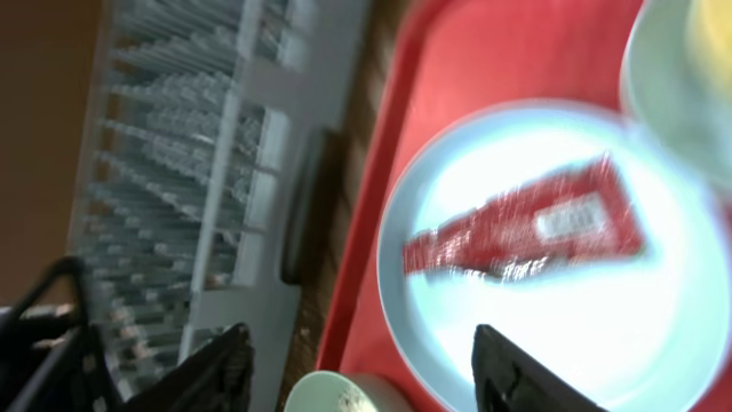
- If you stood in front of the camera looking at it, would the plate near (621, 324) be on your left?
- yes
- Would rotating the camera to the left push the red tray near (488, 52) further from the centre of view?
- yes
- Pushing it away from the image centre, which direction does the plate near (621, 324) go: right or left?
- right
